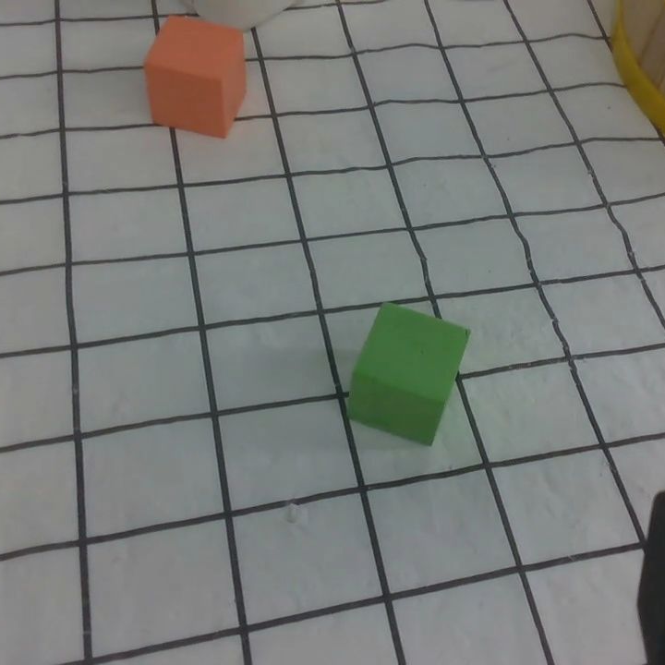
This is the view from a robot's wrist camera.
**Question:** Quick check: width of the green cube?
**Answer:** 3.4 centimeters.

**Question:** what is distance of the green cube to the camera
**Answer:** 29.4 centimeters.

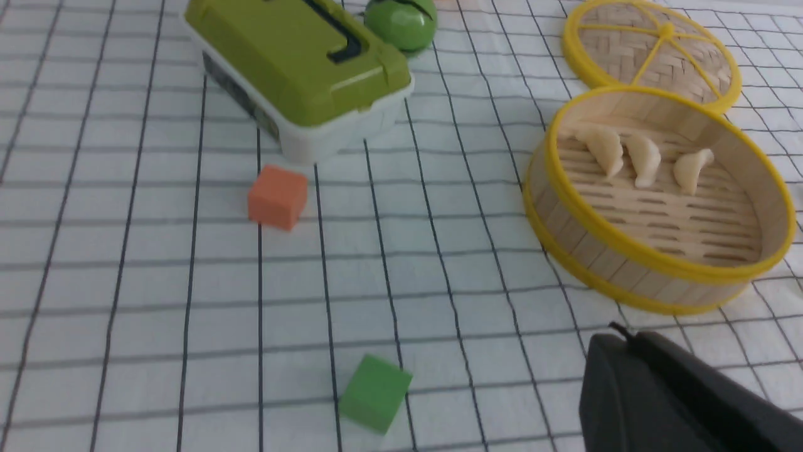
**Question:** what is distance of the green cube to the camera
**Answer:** 36.6 centimeters.

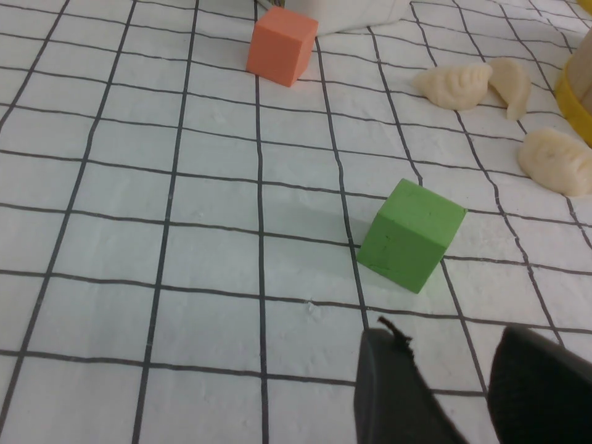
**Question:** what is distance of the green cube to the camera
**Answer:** 25.6 centimeters.

